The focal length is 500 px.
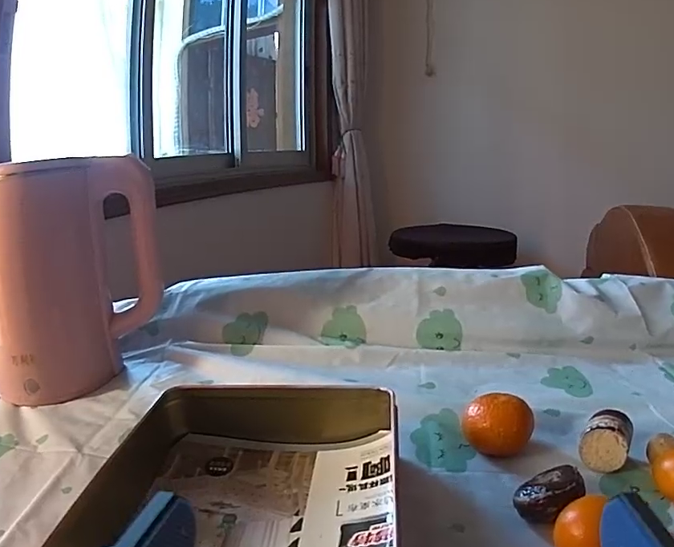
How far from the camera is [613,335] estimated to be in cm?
43.1

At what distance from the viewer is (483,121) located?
2.446m

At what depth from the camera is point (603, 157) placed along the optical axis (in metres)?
2.221

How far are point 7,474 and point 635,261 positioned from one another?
156.1 cm

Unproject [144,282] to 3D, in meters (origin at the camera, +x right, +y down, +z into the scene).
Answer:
(-0.181, 0.003, 0.436)

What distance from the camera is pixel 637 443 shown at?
0.900ft

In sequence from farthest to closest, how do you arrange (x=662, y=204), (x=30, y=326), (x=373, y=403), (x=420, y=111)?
(x=420, y=111), (x=662, y=204), (x=30, y=326), (x=373, y=403)

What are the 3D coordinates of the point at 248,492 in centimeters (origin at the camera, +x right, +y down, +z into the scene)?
(-5.4, 12.3, 26.0)

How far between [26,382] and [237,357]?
20.2cm

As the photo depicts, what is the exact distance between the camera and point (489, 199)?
2.515 meters

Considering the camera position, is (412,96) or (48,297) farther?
(412,96)

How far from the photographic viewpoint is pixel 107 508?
0.694 ft

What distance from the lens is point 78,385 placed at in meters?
0.395

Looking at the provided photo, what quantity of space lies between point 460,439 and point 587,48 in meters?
2.548

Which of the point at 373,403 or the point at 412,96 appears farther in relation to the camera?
the point at 412,96

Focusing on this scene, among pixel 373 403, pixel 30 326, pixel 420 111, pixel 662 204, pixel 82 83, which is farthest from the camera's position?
pixel 420 111

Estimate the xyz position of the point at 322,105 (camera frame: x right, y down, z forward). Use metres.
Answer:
(-0.090, -0.856, 2.394)

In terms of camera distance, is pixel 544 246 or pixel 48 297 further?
pixel 544 246

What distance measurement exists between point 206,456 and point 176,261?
1.334 m

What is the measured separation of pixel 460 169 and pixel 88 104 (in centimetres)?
188.3

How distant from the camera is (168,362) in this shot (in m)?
0.449

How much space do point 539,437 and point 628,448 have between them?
6.6 centimetres

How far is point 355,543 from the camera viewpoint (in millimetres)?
214
